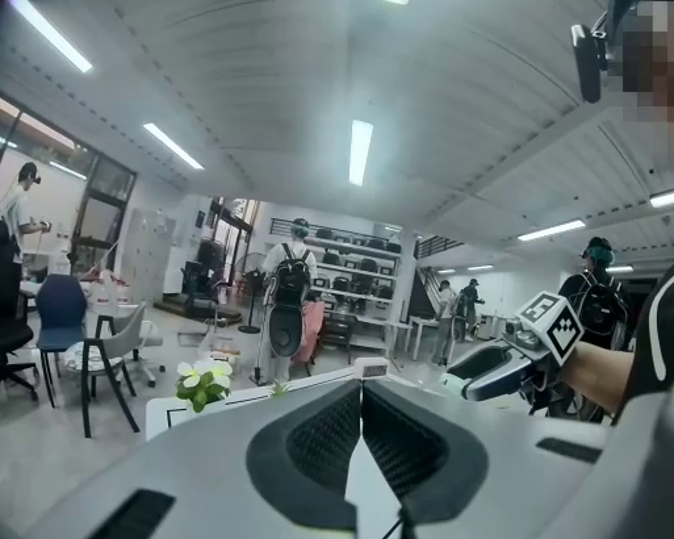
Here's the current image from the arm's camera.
### Check if the surface at (351, 362) is closer to camera than the surface at (407, 329). (Y/N)
Y

### Estimate how far from the lens the surface at (409, 362) is. [m] Round it.
roughly 3.1 m

### What's the distance to the surface at (319, 150) from the camera position in m? Round it.
roughly 2.5 m

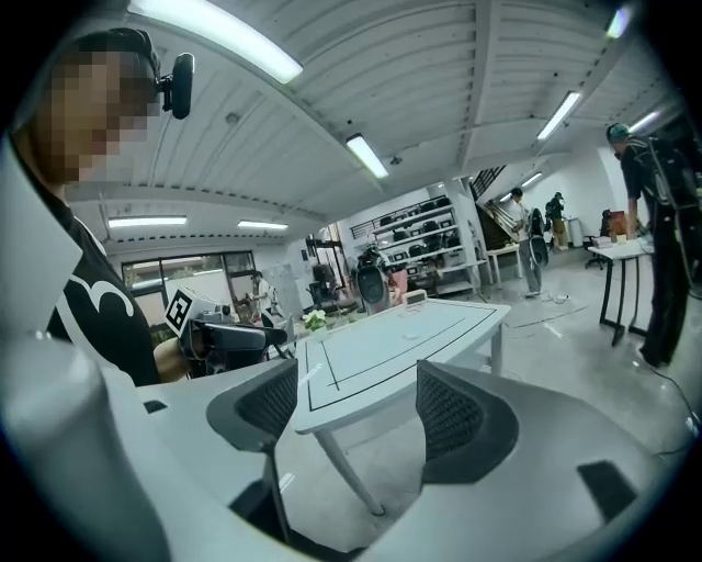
### Check if the surface at (359, 170) is closer to camera than the surface at (275, 163). (Y/N)
N

### Estimate how far from the lens the surface at (381, 141) is. [m] Round it.
roughly 2.0 m

### What's the distance to the surface at (205, 282) from the camera position in m? Round it.
roughly 3.3 m

